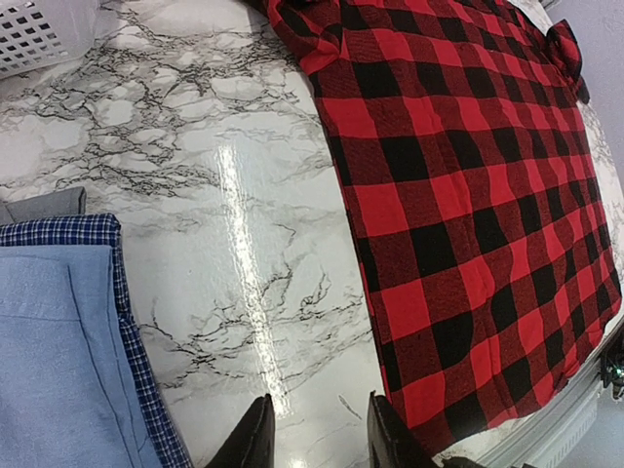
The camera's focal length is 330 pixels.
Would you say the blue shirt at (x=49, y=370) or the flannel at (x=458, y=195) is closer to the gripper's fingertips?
The blue shirt.
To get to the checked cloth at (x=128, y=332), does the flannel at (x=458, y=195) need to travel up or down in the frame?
Down.
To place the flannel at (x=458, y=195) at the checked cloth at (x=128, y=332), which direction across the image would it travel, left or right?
Left.
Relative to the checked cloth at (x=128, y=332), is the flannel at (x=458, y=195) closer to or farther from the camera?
Farther.
